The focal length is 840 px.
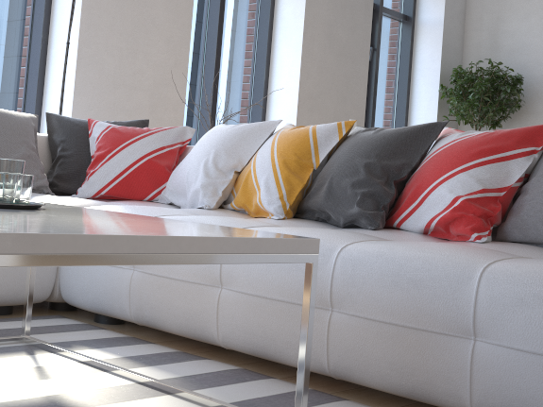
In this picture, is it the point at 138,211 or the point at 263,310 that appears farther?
the point at 138,211

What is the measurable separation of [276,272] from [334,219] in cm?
69

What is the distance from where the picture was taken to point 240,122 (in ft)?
23.6

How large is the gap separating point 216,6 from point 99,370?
492 cm

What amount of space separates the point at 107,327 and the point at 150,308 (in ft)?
1.10

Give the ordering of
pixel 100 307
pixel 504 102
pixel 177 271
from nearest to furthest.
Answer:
pixel 177 271 → pixel 100 307 → pixel 504 102

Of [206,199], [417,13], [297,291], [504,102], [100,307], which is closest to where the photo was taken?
[297,291]

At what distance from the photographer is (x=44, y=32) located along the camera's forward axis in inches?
215

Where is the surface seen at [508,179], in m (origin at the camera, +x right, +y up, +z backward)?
(0.75, 0.08, -2.74)

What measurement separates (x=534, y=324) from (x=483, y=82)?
6718mm

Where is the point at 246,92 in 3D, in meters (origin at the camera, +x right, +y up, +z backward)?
(-0.22, 0.97, -7.23)

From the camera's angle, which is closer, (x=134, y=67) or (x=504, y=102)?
(x=134, y=67)

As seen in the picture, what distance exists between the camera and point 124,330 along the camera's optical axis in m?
2.98

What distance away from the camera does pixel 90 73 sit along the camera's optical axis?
537cm

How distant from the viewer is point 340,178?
10.0 ft

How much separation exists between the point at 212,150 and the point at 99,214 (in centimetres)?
148

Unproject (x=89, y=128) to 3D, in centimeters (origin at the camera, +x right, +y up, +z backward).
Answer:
(-89, 36, -403)

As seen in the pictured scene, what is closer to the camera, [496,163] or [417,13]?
[496,163]

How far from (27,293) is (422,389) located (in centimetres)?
121

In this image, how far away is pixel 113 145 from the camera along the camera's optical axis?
385cm

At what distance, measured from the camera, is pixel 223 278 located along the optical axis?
256cm

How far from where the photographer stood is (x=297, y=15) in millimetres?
7076

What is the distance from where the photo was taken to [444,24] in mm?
8797
